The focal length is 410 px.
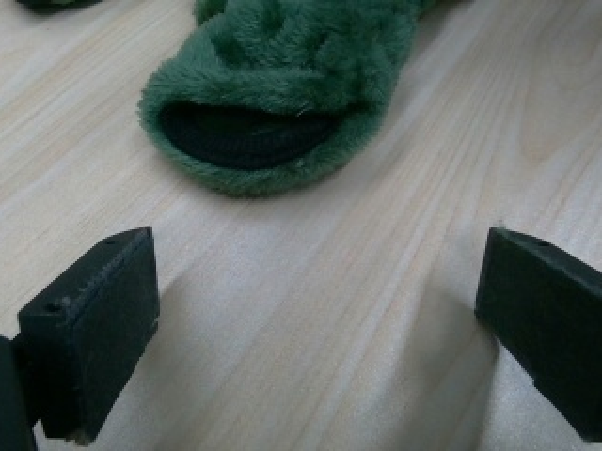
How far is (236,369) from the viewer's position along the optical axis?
0.097 m

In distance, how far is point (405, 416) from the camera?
0.308ft

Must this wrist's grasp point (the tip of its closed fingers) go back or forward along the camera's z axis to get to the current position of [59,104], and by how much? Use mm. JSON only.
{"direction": "forward", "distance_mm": 19}

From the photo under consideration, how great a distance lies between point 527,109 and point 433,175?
4.5 cm

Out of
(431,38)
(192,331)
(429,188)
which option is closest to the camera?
(192,331)

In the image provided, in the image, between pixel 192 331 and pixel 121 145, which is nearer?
pixel 192 331

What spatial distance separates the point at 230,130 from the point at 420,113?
0.065m

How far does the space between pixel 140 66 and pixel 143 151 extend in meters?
0.038

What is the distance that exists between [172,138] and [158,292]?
42mm

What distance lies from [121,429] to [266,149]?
0.076 m

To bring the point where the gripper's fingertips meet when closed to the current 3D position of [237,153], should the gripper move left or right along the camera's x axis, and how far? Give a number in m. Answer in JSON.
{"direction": "left", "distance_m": 0.021}

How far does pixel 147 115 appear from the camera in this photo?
11.3 cm

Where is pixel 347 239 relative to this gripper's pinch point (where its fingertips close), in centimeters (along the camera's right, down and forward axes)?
(0.8, -0.4, 0.0)

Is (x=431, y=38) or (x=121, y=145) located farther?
(x=431, y=38)

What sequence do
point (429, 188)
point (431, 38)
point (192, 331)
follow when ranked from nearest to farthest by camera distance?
point (192, 331) → point (429, 188) → point (431, 38)

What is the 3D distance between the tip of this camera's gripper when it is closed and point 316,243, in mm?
3

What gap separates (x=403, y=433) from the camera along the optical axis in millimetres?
92

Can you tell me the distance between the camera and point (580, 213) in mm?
121

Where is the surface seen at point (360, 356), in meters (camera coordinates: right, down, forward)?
(0.014, 0.032, 0.100)

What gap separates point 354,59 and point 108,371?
0.308 feet

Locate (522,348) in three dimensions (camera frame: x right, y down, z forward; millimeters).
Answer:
(43, 24, 80)

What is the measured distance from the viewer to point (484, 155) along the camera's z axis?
0.130 metres

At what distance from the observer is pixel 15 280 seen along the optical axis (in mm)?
104

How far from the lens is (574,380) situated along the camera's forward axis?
68 mm

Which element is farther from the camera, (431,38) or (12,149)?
(431,38)

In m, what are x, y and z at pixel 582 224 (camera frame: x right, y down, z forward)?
(0.080, 0.000, 0.119)

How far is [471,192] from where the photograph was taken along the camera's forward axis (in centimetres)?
12.3
